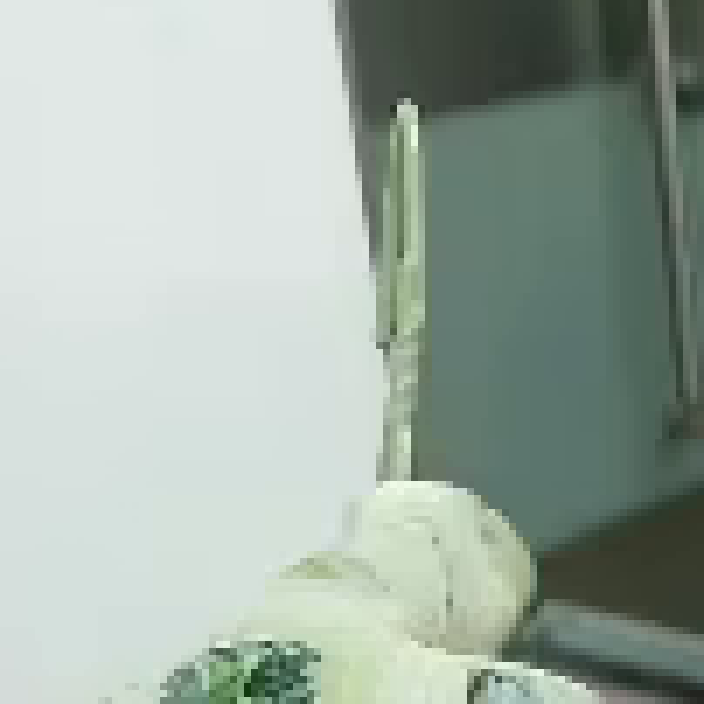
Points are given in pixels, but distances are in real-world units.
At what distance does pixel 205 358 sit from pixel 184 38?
263 mm

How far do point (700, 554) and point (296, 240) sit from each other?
1119mm

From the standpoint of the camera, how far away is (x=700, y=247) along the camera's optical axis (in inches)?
89.66

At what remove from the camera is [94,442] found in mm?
1324

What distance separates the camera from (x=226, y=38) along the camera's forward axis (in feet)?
4.599

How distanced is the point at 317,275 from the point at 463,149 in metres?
0.540

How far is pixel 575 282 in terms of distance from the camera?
2.115m

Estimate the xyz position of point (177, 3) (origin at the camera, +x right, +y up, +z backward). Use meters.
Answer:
(-0.142, 0.282, -1.364)

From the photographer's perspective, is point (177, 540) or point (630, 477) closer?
point (177, 540)

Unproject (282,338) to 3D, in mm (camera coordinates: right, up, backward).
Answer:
(-62, 12, -1455)

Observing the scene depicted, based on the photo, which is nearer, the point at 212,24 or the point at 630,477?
the point at 212,24

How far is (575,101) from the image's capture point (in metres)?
2.089

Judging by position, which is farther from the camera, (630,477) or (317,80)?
(630,477)

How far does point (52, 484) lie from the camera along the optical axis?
4.262 feet

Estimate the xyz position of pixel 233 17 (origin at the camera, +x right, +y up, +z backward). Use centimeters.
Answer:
(-9.9, 27.9, -140.7)

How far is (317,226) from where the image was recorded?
1478mm

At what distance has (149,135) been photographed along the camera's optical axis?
1.346m

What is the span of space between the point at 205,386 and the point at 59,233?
0.192m

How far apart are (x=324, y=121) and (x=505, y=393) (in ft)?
2.159

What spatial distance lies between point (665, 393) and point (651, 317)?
11.6 cm

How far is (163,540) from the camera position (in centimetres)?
137.4
